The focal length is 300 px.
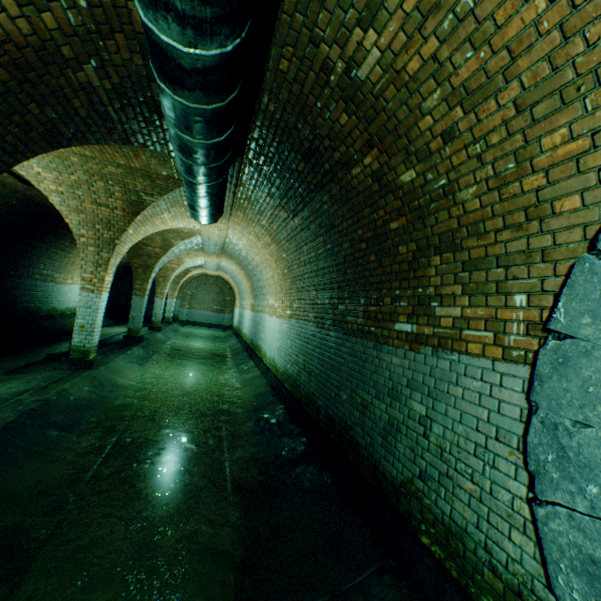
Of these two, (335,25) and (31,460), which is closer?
(335,25)

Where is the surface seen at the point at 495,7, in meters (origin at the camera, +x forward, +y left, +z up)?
(1.65, -1.07, 1.61)

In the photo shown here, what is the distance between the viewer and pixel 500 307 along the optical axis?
214 centimetres

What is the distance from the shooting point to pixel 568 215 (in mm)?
1732

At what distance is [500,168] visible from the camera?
204 cm

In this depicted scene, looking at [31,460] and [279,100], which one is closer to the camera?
[279,100]

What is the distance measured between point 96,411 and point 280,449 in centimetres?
351

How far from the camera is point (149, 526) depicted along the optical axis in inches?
128

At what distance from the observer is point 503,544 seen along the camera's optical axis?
193 cm

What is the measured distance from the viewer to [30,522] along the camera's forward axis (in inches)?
114

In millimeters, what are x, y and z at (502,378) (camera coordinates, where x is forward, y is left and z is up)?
(2084, -1403, -544)

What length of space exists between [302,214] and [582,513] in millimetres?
4842

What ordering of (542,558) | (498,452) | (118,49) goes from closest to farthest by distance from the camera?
1. (542,558)
2. (498,452)
3. (118,49)

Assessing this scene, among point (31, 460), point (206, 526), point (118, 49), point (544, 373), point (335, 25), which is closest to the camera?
point (544, 373)

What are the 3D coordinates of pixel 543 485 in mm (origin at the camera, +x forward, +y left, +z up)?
(1511, -1220, -928)

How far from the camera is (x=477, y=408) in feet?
7.36

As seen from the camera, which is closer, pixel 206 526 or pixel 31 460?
pixel 206 526

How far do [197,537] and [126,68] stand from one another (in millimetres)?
4916

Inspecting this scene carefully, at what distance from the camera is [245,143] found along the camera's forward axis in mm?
4184

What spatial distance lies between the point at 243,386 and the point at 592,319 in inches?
326

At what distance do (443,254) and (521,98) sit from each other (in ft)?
3.92

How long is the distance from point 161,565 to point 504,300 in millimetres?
3740

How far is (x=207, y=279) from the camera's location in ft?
88.0
